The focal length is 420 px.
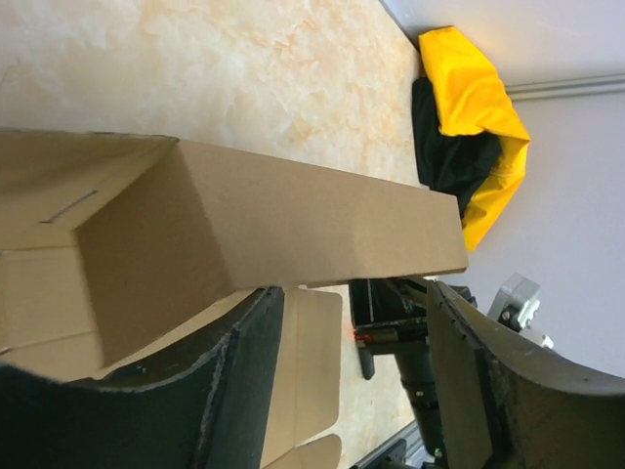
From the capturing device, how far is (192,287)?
164 millimetres

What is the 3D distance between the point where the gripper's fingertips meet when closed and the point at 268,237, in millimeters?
45

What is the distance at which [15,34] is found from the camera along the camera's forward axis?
0.861ft

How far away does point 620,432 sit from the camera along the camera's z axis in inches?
1.64

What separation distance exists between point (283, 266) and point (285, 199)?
3.1 cm

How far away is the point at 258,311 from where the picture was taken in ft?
0.376

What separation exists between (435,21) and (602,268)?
582 mm

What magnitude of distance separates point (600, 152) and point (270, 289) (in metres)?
0.929

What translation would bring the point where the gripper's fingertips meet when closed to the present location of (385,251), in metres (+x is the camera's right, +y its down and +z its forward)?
(0.026, -0.010, 0.084)

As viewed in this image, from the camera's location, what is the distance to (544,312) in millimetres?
851

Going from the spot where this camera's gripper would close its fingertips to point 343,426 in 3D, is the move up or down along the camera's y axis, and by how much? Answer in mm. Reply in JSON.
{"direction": "down", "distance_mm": 258}

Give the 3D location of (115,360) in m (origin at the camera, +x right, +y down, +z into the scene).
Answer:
(-0.085, 0.055, 0.192)

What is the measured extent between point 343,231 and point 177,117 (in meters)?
0.211

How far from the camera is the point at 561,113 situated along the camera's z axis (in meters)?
0.863

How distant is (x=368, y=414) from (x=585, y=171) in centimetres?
65.7

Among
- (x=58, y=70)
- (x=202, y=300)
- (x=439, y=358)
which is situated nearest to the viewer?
(x=439, y=358)

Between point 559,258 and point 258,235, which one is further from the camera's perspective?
point 559,258

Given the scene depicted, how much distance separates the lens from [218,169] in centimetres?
16.7

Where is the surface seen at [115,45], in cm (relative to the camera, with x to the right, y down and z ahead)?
(-13.8, -13.3, 31.0)

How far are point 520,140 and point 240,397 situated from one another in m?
0.810

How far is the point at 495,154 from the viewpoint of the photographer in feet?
2.622

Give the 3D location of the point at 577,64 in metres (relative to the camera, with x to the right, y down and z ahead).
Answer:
(0.526, -0.337, 0.784)

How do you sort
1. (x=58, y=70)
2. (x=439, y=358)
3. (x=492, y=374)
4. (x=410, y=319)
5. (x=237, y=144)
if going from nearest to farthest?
1. (x=492, y=374)
2. (x=439, y=358)
3. (x=58, y=70)
4. (x=410, y=319)
5. (x=237, y=144)

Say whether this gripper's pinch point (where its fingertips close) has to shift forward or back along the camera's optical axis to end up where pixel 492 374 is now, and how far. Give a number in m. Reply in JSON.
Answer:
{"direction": "back", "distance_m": 0.076}

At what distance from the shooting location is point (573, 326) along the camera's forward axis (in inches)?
32.17

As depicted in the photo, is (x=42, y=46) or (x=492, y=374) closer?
(x=492, y=374)

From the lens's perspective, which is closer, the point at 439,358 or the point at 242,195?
the point at 439,358
